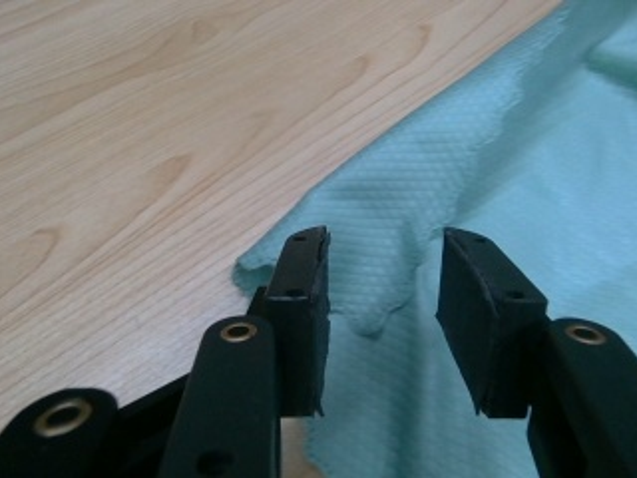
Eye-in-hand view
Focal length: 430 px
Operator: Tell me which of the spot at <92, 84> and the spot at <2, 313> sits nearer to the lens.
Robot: the spot at <2, 313>
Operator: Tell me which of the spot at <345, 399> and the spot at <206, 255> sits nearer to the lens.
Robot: the spot at <345, 399>
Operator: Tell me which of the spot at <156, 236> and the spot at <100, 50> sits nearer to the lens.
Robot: the spot at <156, 236>
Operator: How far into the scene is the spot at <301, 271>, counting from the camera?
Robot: 8.4 cm
